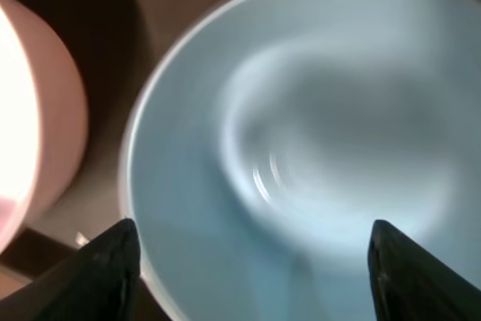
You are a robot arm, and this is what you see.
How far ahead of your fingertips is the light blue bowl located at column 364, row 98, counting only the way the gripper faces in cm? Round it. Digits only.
6

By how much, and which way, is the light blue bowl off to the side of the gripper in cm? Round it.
right: 4

